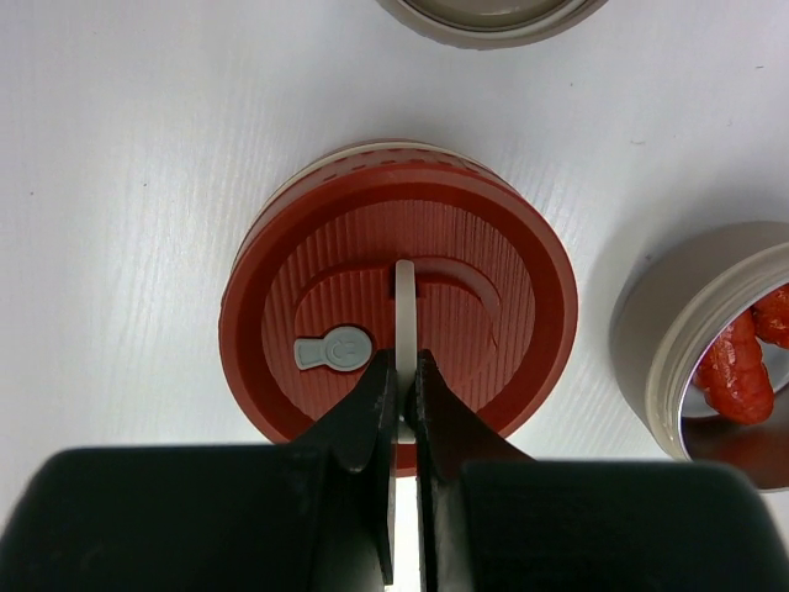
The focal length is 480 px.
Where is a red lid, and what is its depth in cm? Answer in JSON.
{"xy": [371, 206], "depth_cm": 13.5}
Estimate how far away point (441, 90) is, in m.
0.18
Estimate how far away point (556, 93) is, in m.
0.19
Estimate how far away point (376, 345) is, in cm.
14.5
